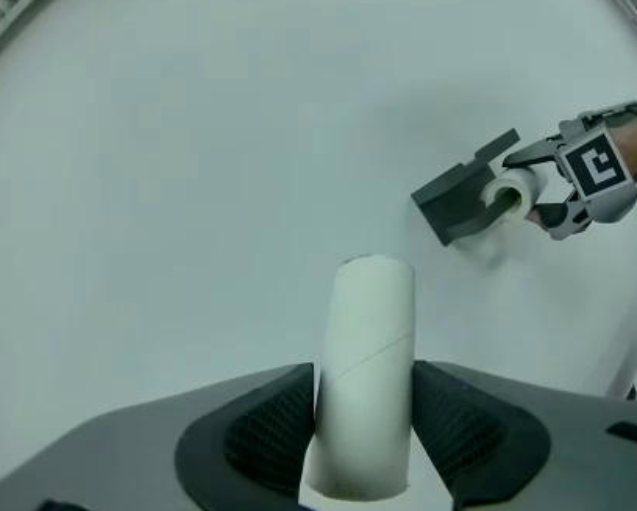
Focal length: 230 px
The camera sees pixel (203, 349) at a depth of 33 cm.
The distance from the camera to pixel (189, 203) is 33 cm.
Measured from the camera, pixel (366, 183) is 33 cm away.
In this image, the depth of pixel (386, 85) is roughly 33 cm.
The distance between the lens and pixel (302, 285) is 33 cm.
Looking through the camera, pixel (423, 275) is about 33 cm away.
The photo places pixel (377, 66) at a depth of 33 cm.
